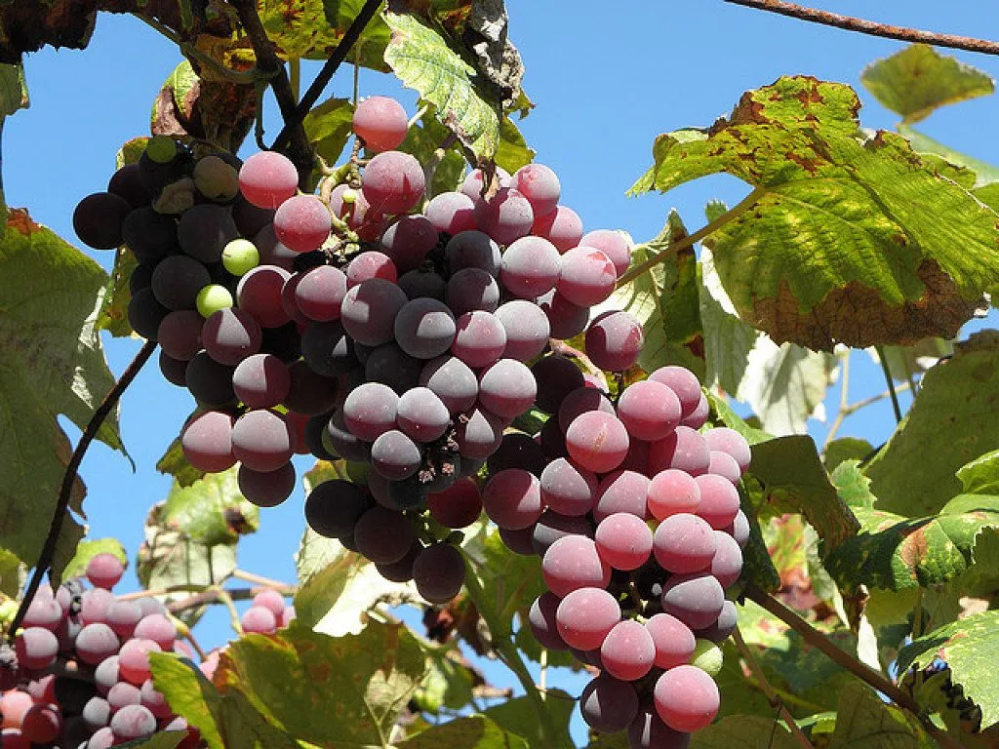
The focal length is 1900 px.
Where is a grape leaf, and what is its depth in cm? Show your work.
Position in the image: (444, 83)
Endpoints: (386, 12), (497, 148)
Size in pixels = √((497 − 386)² + (148 − 12)²) = 176 px
Physical size ≈ 4.4 cm
Distance from the camera = focal length × physical size ÷ size in pixels = 1900 × 4.4 ÷ 176 = 47.5 cm
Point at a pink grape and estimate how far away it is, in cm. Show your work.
Position in the image: (649, 411)
Endpoints: (620, 396), (678, 425)
Size in pixels = √((678 − 620)² + (425 − 396)²) = 65 px
Physical size ≈ 1.7 cm
Distance from the camera = focal length × physical size ÷ size in pixels = 1900 × 1.7 ÷ 65 = 49.7 cm
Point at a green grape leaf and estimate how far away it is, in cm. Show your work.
Position in the image: (665, 302)
Endpoints: (669, 213), (669, 363)
Size in pixels = 363 − 213 = 150 px
Physical size ≈ 5.1 cm
Distance from the camera = focal length × physical size ÷ size in pixels = 1900 × 5.1 ÷ 150 = 64.6 cm
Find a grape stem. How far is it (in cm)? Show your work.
Position in the image: (694, 236)
Endpoints: (618, 284), (765, 192)
Size in pixels = √((765 − 618)² + (284 − 192)²) = 173 px
Physical size ≈ 5.7 cm
Distance from the camera = focal length × physical size ÷ size in pixels = 1900 × 5.7 ÷ 173 = 62.6 cm
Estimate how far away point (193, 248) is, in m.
0.49
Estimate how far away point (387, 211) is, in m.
0.48
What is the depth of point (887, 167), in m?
0.58
